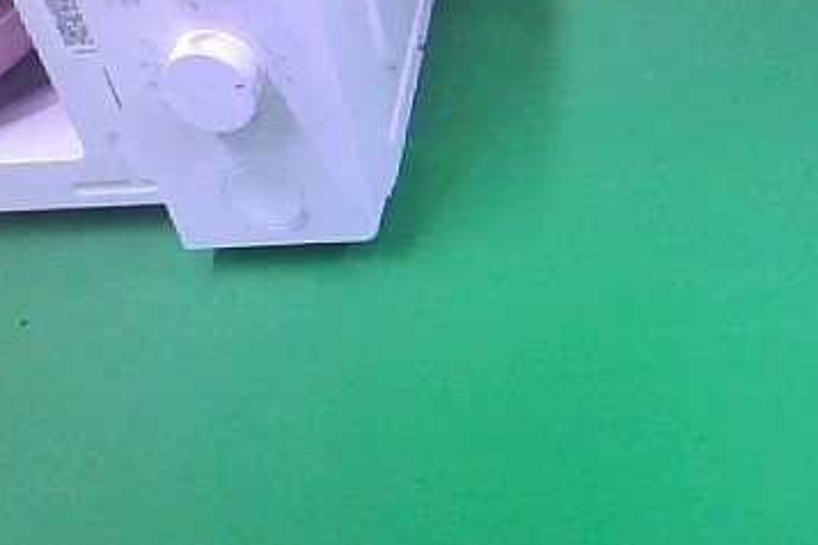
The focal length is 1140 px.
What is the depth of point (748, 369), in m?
0.48
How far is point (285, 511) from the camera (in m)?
0.45
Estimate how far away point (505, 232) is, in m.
0.54
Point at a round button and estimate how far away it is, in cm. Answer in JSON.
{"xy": [211, 72], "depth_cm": 43.9}
